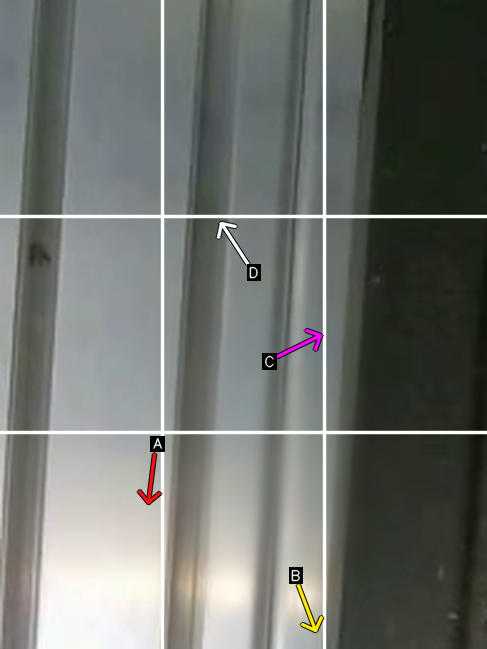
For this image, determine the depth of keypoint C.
24.3 cm.
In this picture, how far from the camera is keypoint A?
24.4 cm.
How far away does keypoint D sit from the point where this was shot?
24.6 cm.
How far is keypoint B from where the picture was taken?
24.2 cm.
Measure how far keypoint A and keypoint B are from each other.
5.2 cm.
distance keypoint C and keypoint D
3.7 cm.
